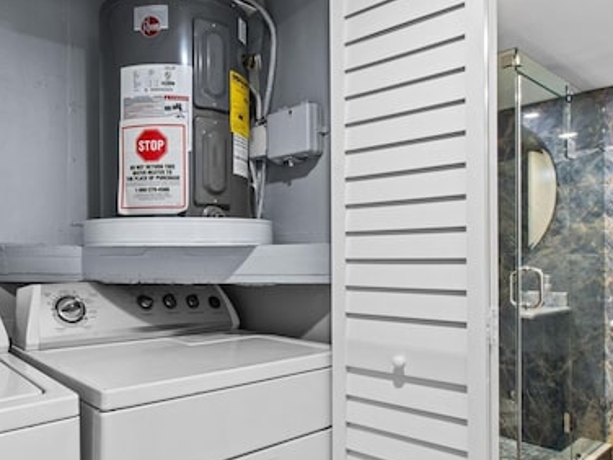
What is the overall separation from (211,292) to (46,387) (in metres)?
0.90

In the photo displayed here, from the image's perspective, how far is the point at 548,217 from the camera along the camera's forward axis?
2792mm

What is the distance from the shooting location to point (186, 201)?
1493 millimetres

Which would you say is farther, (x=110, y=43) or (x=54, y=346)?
(x=110, y=43)

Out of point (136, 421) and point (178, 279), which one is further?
point (178, 279)

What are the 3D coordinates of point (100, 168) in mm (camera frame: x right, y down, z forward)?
(-736, -217, 1785)

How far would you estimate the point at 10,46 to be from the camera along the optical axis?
5.31 ft

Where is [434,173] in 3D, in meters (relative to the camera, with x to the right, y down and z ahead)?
(0.29, -0.13, 1.28)

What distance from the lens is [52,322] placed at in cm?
136

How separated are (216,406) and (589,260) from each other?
279cm

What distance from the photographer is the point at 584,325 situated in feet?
10.4

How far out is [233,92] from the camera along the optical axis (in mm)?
1642

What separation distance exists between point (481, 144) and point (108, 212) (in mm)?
1145

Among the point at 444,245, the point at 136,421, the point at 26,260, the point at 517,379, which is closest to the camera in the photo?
the point at 136,421

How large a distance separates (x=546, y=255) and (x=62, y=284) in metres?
2.35

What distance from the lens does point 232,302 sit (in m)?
1.91

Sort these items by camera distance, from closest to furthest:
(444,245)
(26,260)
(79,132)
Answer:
(444,245) → (26,260) → (79,132)

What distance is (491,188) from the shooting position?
1.22 metres

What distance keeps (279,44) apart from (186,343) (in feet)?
3.52

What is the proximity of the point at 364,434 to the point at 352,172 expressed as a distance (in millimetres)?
694

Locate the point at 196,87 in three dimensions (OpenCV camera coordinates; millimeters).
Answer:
(-331, -420, 1537)

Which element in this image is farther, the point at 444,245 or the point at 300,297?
the point at 300,297

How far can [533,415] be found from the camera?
2.66 m
